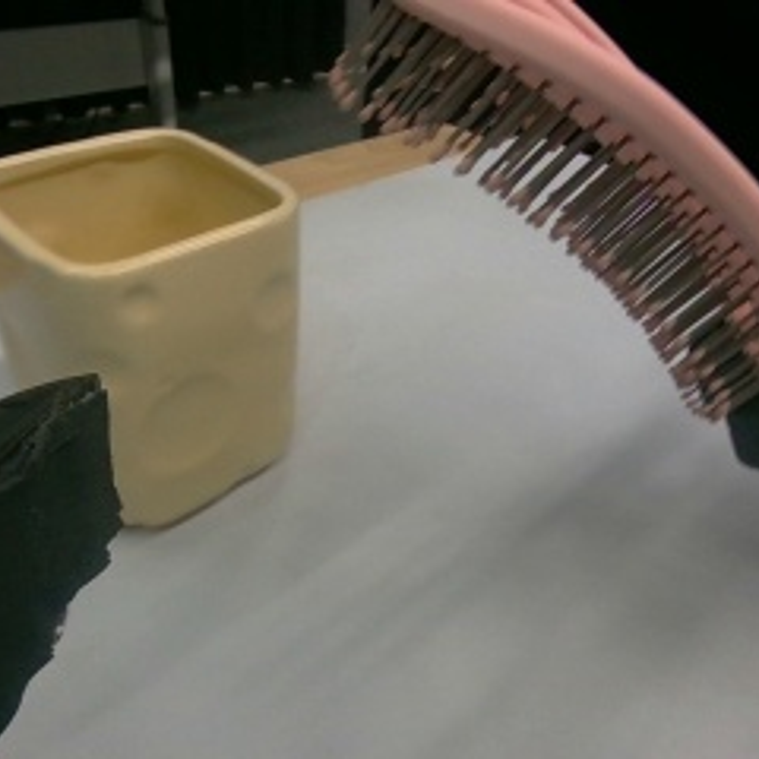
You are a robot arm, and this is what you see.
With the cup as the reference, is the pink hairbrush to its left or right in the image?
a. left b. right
b.
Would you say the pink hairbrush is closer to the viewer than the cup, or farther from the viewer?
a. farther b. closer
b.
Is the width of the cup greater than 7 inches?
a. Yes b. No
b.
